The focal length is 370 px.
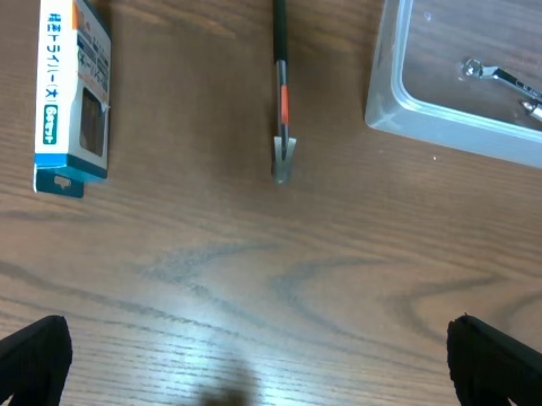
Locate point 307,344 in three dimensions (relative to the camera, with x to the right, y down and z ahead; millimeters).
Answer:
(32, 125, 322)

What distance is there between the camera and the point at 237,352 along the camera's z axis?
1.041 ft

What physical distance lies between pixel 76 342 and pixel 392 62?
332 mm

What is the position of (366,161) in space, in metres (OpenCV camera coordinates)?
(0.088, -0.038, 0.337)

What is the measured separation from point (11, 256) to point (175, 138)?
6.67 inches

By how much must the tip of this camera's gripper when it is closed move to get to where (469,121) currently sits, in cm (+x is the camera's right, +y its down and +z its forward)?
(13.4, -8.9, 15.0)

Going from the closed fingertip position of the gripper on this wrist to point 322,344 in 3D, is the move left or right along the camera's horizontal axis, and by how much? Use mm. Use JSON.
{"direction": "right", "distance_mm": 46}

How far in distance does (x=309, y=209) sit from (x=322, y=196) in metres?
0.02

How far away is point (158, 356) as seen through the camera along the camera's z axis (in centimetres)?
31.2

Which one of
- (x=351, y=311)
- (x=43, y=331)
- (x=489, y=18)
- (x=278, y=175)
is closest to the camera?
(x=43, y=331)

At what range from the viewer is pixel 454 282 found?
0.34 meters

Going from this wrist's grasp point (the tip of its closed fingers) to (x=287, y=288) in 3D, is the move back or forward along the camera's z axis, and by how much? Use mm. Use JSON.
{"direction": "forward", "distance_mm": 229}

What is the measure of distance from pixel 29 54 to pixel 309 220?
0.29m

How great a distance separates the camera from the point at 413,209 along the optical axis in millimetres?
337

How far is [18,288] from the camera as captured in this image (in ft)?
1.00

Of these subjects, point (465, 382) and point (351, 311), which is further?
point (351, 311)

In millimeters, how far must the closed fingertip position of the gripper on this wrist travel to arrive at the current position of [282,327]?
239

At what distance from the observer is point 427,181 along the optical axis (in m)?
0.34

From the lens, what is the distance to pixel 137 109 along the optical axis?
32.4 centimetres

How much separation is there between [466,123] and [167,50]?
0.26 metres

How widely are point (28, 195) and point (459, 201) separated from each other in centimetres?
38.4

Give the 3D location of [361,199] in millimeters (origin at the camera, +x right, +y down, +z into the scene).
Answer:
(83, -4, 334)

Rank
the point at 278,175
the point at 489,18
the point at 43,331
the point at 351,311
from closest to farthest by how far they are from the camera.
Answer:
the point at 43,331, the point at 278,175, the point at 351,311, the point at 489,18

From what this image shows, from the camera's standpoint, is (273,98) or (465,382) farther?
(273,98)

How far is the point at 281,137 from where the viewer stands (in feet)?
0.94

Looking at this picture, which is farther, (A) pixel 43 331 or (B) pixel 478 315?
(B) pixel 478 315

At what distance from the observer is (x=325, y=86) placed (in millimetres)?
339
